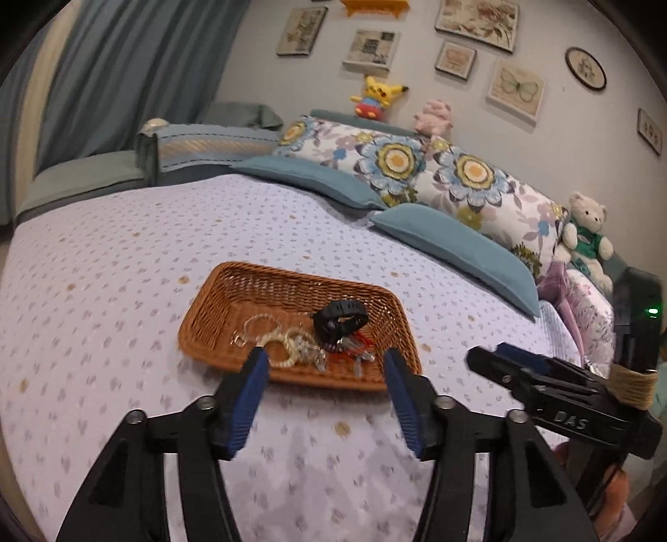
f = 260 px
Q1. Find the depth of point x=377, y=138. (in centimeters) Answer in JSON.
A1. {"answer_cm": 97.2}

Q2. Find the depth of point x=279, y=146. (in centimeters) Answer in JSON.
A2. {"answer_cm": 116.1}

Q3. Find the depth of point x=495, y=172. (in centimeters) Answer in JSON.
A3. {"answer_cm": 79.6}

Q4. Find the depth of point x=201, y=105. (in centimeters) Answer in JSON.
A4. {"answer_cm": 165.0}

